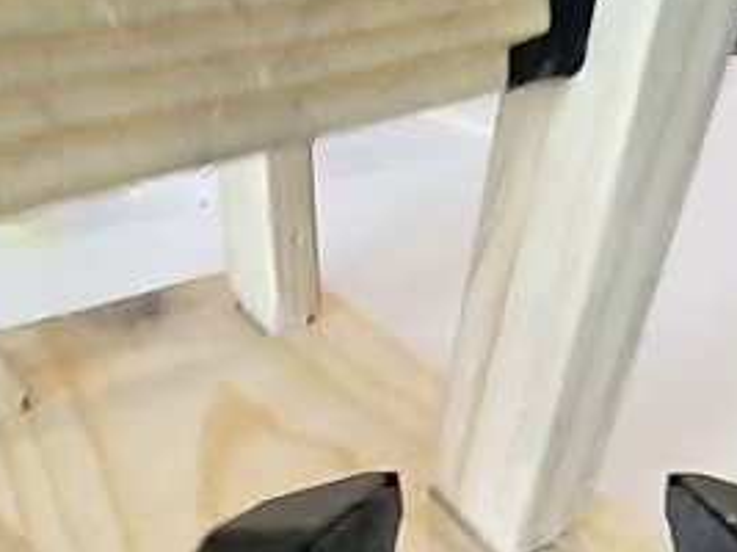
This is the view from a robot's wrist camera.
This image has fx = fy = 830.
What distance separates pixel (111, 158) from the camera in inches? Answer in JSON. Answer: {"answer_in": 4.1}
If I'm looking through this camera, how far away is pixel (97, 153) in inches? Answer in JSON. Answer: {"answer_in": 4.0}
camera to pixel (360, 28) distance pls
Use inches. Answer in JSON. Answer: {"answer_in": 4.4}
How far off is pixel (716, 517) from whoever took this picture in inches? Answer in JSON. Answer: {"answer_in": 3.0}
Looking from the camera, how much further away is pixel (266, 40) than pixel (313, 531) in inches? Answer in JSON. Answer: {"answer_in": 1.3}
